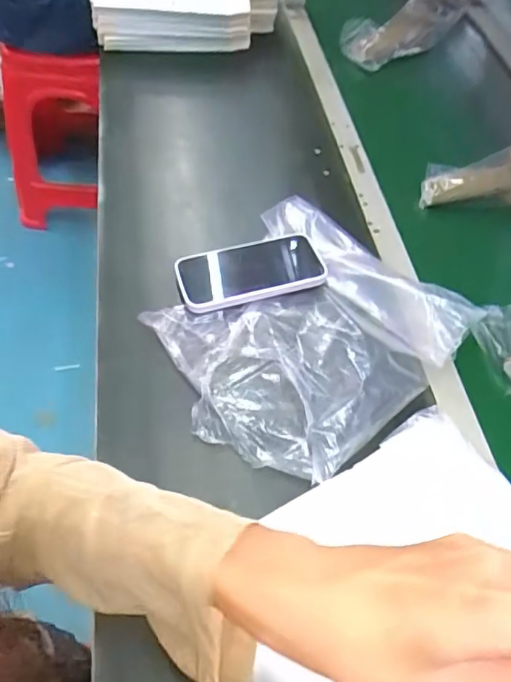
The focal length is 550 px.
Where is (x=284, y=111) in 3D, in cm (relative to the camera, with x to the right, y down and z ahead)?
(4.0, -31.8, 79.4)

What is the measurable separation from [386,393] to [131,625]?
27.3 cm

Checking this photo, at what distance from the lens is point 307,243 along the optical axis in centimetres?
60.7

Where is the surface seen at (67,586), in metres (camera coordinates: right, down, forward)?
(-0.109, 0.143, 0.316)

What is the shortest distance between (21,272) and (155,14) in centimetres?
113.7

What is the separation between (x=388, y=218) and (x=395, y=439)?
29.7 centimetres

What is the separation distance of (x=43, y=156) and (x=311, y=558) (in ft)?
6.241

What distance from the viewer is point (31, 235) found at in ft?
5.416

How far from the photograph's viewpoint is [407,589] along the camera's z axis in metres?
0.209

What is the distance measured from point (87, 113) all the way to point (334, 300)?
4.617ft

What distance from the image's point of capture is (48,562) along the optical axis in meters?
0.310

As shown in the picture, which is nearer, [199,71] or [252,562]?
[252,562]

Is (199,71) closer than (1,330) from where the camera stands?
Yes

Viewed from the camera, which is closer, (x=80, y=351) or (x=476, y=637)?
(x=476, y=637)

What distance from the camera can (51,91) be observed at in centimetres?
140.8

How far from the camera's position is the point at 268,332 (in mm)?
537

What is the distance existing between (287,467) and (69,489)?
0.628 ft

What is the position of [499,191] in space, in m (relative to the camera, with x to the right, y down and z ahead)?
(0.288, -0.175, 0.659)

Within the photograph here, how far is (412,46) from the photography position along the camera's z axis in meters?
0.858

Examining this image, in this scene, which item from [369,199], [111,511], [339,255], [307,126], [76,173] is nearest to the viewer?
[111,511]

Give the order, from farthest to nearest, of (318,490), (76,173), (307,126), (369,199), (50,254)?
1. (76,173)
2. (50,254)
3. (307,126)
4. (369,199)
5. (318,490)

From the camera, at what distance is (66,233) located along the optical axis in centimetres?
162.7

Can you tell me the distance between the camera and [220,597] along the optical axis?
0.794 ft
